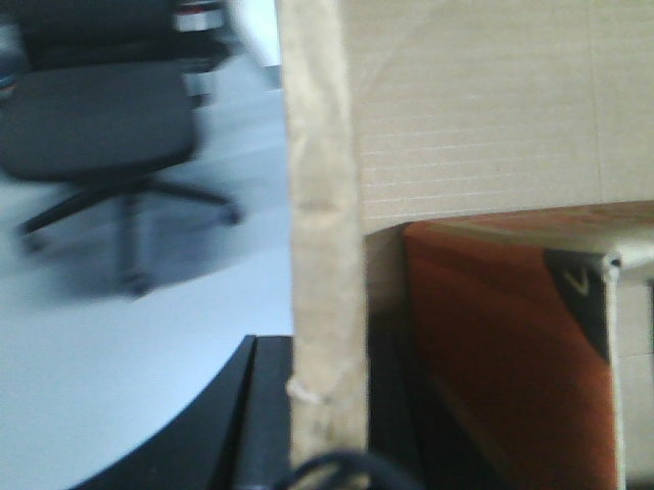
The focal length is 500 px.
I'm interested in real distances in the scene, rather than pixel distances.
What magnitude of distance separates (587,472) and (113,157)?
3.259ft

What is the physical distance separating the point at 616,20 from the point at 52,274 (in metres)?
1.13

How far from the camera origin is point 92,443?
3.373 feet

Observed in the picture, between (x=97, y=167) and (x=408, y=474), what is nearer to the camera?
(x=408, y=474)

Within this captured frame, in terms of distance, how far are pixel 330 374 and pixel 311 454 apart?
0.037ft

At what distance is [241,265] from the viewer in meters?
1.14

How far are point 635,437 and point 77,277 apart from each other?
1090mm

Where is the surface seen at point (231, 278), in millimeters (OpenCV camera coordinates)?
(-188, 125, 1134)

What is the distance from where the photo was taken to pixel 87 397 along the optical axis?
3.441 ft

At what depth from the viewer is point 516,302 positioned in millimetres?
151

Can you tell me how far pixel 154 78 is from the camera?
103.0cm

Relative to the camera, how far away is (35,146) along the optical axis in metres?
0.98

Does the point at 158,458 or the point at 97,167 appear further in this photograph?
the point at 97,167

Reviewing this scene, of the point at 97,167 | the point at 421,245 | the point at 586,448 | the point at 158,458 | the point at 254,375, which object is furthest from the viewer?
the point at 97,167

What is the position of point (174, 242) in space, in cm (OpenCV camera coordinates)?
(-32.2, 4.5, 115.5)

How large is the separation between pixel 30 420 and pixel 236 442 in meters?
1.17

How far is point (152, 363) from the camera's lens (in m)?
1.08

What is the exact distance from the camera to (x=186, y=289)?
43.75 inches

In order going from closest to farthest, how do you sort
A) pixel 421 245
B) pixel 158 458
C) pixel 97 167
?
pixel 158 458
pixel 421 245
pixel 97 167

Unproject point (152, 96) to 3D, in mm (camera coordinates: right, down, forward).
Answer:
(-323, -251, 1010)

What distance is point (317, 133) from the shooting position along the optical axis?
0.08 m

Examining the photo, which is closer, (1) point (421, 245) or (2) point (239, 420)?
(2) point (239, 420)

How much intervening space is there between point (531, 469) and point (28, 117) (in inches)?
42.92
